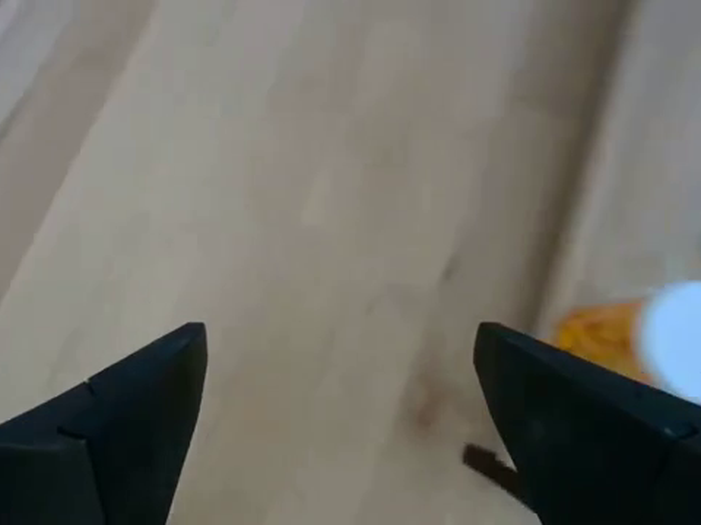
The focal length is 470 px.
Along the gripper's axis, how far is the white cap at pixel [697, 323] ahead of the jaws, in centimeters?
5.8 centimeters

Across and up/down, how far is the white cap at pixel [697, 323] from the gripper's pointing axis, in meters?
right: 0.137 meters, down: 0.022 meters

